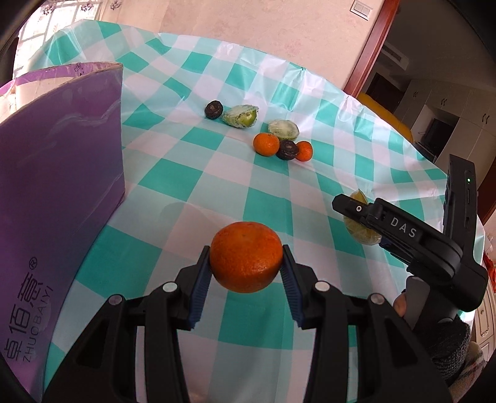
Quick one: in the image, is the orange-yellow fruit @ (305, 151) right of the dark round fruit @ (214, 109) or left of it? right
Against the orange @ (245, 251) as a reference, what is the depth of the orange-yellow fruit @ (305, 151) relative to the camera? Answer farther or closer. farther
Is the orange @ (245, 251) narrow enough for the robot's fingers, which open to 57 mm? Return a boolean. true
does moving the orange @ (245, 251) to the dark round fruit @ (214, 109) mean bringing it closer to the camera or farther from the camera? farther
